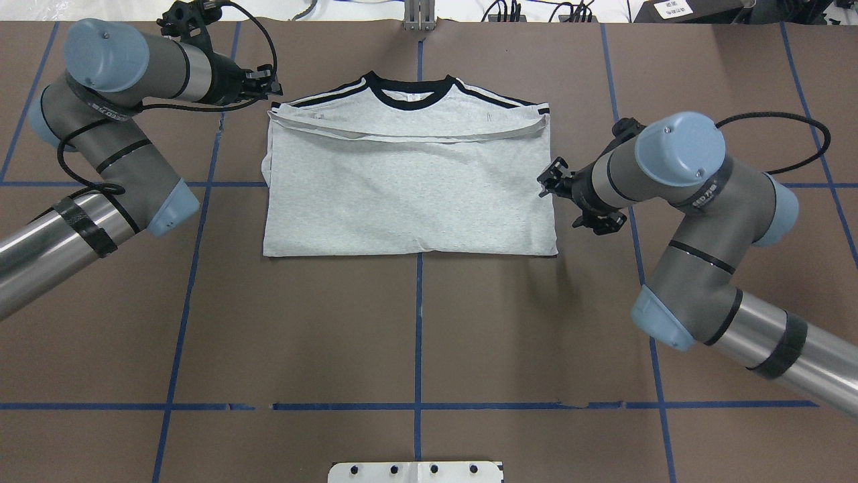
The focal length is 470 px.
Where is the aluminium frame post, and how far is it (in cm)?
(419, 15), 99.1 cm
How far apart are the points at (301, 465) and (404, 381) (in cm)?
20.1
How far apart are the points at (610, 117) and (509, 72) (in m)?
0.229
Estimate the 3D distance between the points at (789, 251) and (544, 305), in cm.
47.0
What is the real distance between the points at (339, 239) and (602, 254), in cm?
48.0
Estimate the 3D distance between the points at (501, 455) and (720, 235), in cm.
45.7
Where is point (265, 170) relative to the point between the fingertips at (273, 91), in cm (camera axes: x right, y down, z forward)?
-3.5, 12.9, 6.3
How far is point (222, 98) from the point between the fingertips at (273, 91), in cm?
15.9
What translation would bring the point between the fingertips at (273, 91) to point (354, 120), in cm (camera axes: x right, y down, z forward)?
12.5, 2.2, 11.0
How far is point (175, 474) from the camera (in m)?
0.716
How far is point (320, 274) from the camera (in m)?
0.833
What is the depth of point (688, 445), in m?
0.742
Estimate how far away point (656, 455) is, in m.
0.735
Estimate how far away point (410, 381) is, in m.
0.769
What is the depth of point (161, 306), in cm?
81.1
